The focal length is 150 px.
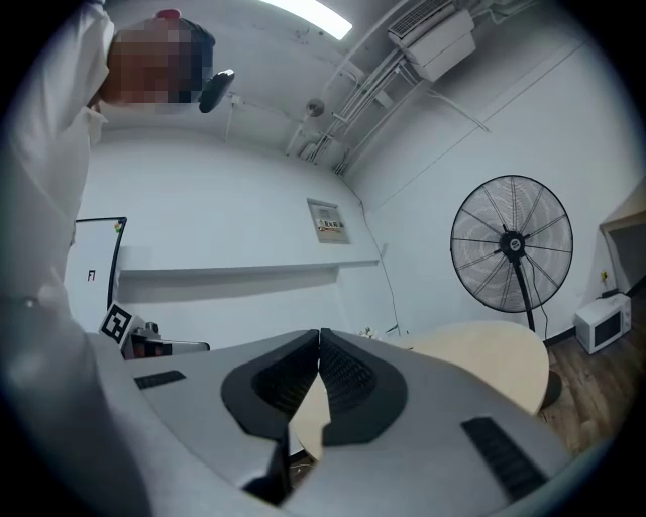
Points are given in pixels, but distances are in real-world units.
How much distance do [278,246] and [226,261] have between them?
0.384 metres

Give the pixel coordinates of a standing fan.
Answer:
(511, 246)

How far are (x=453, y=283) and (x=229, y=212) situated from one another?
6.770 ft

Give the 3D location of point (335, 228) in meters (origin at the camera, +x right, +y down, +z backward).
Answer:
(0.123, -0.305, -1.680)

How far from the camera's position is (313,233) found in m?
1.390

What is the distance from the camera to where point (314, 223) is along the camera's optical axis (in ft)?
5.018

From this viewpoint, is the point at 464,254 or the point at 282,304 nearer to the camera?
the point at 464,254

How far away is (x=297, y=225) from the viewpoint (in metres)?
1.327

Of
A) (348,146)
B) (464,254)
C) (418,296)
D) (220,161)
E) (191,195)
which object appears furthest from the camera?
(348,146)

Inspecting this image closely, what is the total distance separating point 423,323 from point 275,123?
9.381 feet

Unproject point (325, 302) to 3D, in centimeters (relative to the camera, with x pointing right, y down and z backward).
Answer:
(0.9, 41.7, -133.3)

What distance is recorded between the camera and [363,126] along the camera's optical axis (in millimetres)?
1792

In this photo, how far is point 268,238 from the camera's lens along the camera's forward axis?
3.641 ft

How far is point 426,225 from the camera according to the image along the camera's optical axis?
1431 millimetres

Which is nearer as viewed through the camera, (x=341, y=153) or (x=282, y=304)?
(x=282, y=304)

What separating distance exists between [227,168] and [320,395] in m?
1.776

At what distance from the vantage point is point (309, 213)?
1.490 metres

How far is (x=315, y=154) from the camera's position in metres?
1.937
